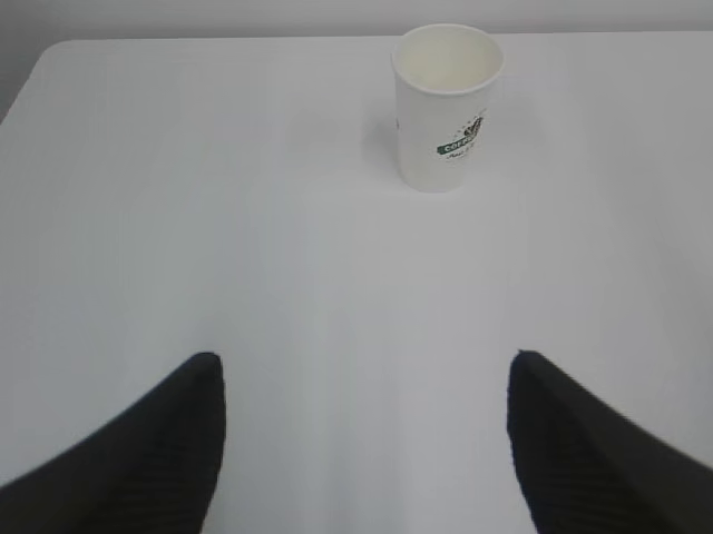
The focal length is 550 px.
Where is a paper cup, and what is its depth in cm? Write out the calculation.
Location: (447, 63)
Opposite edges: (405, 180), (459, 25)
Size in pixels = sqrt((459 - 405)^2 + (180 - 25)^2) = 164 px
Real size: about 13.0 cm
Distance = focal length * real size / size in pixels = 550 * 13.0 / 164 = 43.6 cm
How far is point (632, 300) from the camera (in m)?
0.405
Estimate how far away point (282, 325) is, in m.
0.396
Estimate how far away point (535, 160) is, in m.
0.500
